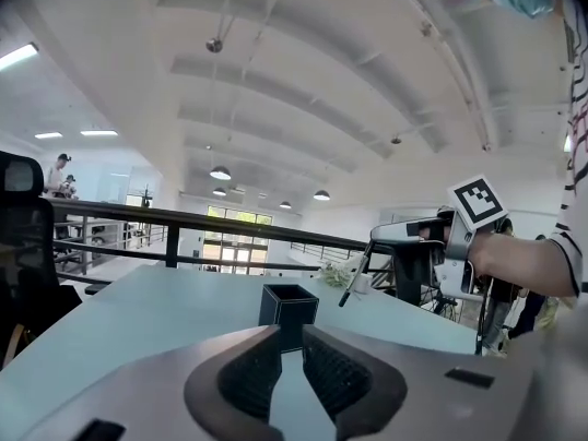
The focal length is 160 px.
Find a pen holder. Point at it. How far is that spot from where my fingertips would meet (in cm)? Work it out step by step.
Where the fingertips would meet: pixel (304, 321), depth ~ 11.0 cm
Pen holder: pixel (289, 307), depth ~ 28.7 cm
Ahead = object depth - fingertip depth = 28.7 - 11.0 = 17.7 cm
Right of the fingertips ~ -1.4 cm
Down from the fingertips ~ 5.9 cm
Total distance = sqrt(ahead**2 + right**2 + down**2) = sqrt(17.7**2 + (-1.4)**2 + 5.9**2) = 18.7 cm
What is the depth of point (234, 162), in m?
5.38
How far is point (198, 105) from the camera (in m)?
3.00
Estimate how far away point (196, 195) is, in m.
6.15
